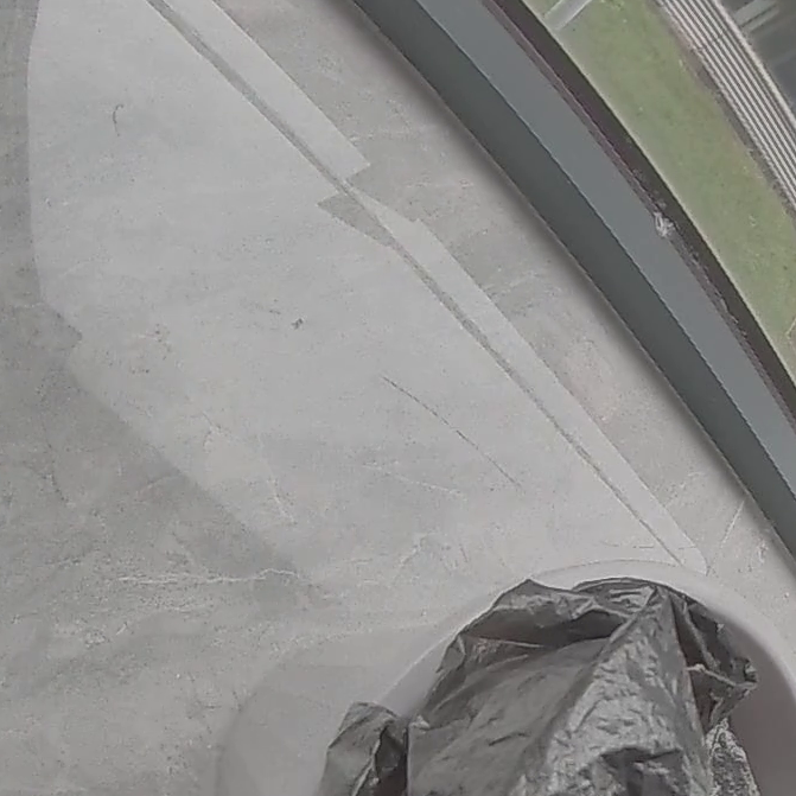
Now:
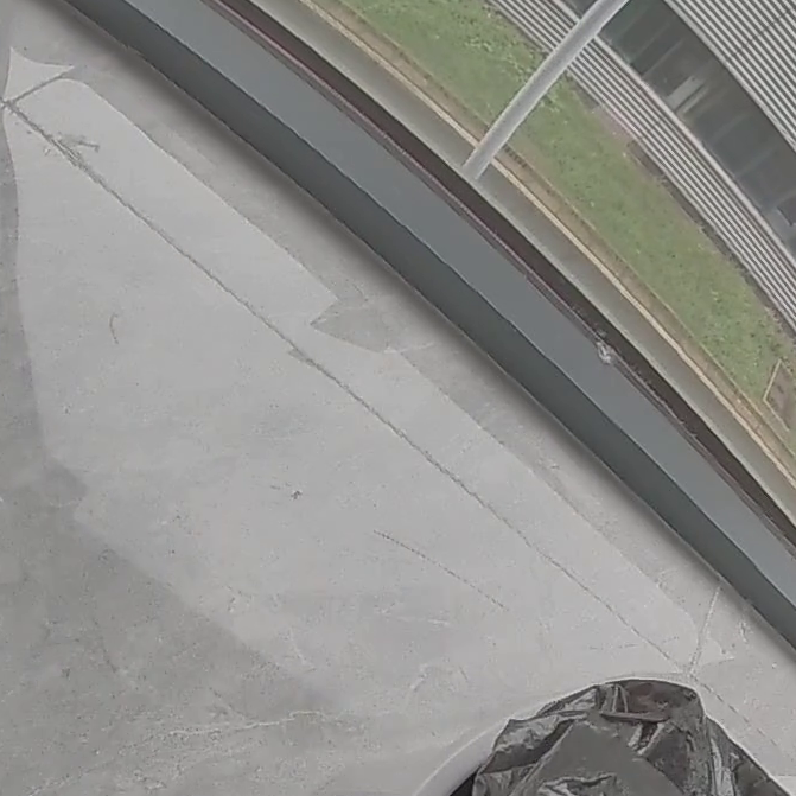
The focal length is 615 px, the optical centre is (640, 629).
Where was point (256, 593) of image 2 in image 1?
[238, 429]
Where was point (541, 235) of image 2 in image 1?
[611, 87]
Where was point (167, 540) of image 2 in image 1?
[143, 357]
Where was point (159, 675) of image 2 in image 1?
[115, 511]
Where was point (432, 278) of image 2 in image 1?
[483, 113]
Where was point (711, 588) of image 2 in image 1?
[734, 502]
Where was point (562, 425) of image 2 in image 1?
[603, 298]
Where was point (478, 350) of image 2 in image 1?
[522, 201]
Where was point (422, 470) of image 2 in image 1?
[444, 318]
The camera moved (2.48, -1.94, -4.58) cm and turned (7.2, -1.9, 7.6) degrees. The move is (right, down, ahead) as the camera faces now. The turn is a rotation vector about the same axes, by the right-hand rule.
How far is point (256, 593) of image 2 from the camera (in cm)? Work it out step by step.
Match in image 1: (238, 429)
Lens distortion: too large to triangulate
Estimated depth ≈ 35.5 cm
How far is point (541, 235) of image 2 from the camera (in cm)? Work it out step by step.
Match in image 1: (611, 87)
Lens distortion: too large to triangulate
Estimated depth ≈ 47.7 cm
